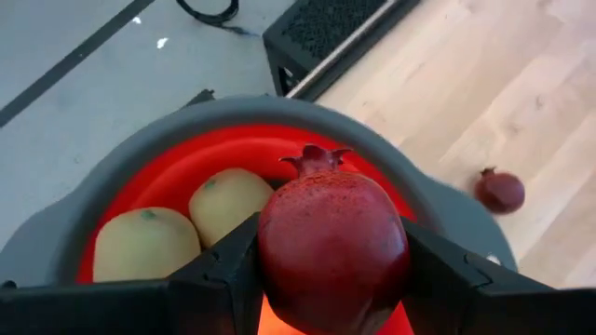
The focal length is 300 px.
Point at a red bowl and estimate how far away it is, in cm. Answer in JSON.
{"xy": [247, 147], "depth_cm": 17.4}
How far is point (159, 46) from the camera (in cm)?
136.1
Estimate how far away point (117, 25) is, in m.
1.39
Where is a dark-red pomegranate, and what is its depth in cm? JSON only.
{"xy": [333, 252], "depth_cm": 7.5}
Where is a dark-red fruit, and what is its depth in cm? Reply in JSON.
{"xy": [499, 192], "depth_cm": 31.5}
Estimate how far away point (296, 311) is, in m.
0.08
